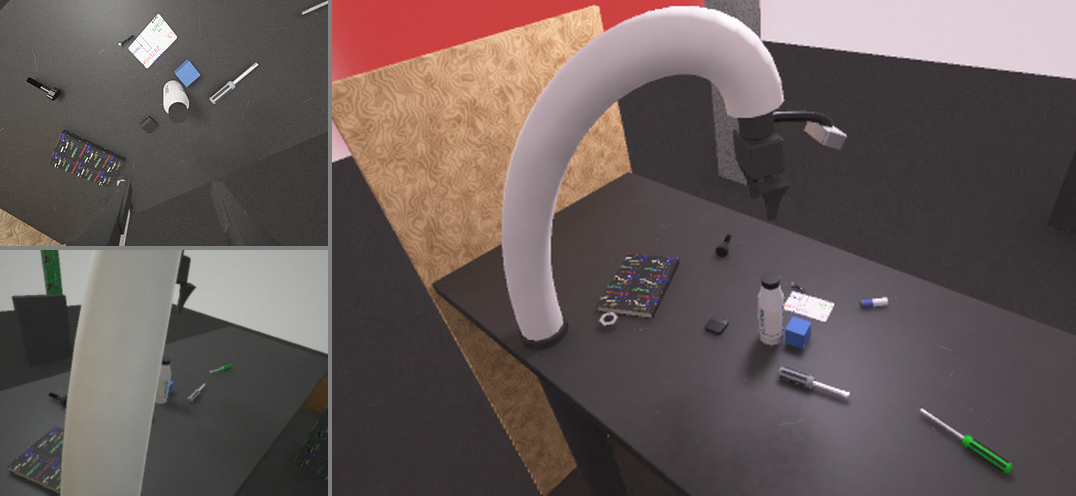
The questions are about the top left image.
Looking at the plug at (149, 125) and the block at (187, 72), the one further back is the plug.
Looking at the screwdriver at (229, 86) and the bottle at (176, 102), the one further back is the screwdriver.
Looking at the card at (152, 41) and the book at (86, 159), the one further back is the book.
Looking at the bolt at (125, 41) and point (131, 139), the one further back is point (131, 139).
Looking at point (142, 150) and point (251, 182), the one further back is point (251, 182).
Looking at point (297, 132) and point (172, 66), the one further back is point (297, 132).
